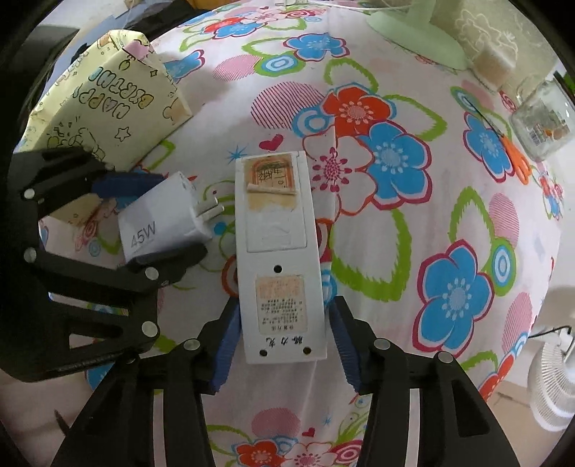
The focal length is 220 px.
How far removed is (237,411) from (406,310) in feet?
0.432

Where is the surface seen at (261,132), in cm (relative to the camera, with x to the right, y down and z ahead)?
(-1.8, -8.6, 15.2)

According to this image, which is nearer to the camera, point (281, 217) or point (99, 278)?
point (99, 278)

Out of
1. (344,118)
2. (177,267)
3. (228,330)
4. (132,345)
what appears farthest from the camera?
(344,118)

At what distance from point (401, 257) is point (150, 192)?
0.169 meters

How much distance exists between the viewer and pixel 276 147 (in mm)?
148

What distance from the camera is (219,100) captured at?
16.3cm

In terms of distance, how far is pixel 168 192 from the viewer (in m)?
0.122

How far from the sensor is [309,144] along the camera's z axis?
14.7 cm

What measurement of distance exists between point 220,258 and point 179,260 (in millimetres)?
29

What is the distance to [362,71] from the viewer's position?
162 mm

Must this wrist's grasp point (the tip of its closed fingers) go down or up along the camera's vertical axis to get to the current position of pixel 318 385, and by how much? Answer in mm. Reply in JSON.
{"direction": "down", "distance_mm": 51}

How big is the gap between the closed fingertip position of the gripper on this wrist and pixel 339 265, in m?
0.040

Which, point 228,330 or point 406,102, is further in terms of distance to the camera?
point 406,102

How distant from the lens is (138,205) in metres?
0.121

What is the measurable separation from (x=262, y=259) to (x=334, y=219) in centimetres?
5.3

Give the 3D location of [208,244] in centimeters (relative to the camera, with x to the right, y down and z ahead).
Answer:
(-5.1, -0.1, 13.9)

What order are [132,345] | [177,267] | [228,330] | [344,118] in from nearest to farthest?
1. [132,345]
2. [228,330]
3. [177,267]
4. [344,118]

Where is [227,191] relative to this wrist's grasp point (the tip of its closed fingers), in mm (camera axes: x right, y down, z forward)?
(-41, -74, 16)

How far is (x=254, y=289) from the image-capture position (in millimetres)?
113

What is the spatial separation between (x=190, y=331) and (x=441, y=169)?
22.3 cm

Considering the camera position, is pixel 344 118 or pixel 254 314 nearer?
pixel 254 314

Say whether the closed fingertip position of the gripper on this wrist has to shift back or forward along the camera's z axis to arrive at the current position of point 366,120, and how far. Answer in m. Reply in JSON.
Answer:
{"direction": "forward", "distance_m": 0.020}

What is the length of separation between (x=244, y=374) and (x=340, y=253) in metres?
0.098

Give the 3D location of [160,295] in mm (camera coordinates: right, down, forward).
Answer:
(-88, 35, 135)

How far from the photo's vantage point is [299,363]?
12.2cm

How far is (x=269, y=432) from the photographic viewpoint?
0.113 m
